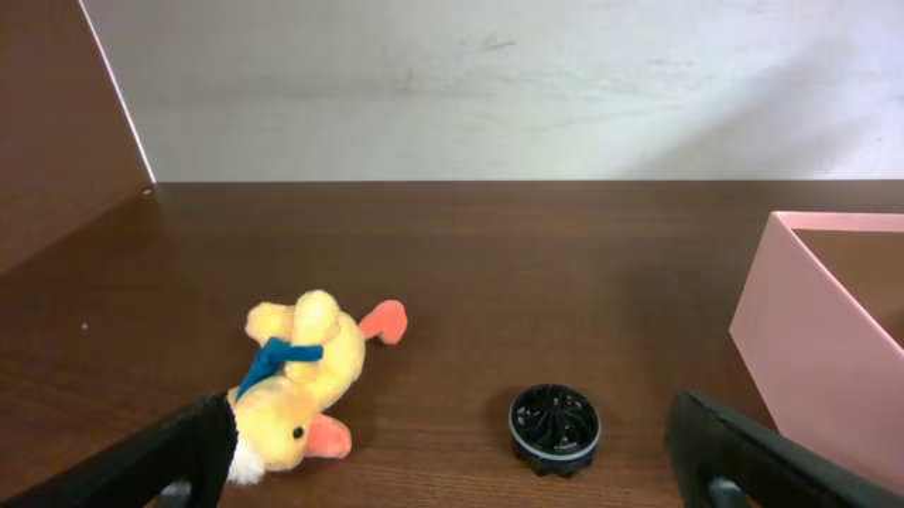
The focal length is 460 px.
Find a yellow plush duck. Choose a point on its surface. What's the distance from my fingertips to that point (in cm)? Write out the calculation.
Where the fingertips would meet: pixel (449, 417), depth ≈ 9.5 cm
Yellow plush duck: pixel (308, 336), depth ≈ 27.6 cm
Forward = object depth - fingertip depth = 27.6 - 9.5 = 18.1 cm
Right of the fingertips ≈ -8.7 cm
Down from the fingertips ≈ 1.5 cm
Straight-line distance = sqrt(forward^2 + right^2 + down^2) = sqrt(18.1^2 + (-8.7)^2 + 1.5^2) = 20.1 cm
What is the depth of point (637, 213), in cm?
52.2
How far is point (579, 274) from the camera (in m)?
0.428
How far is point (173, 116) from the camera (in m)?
0.637
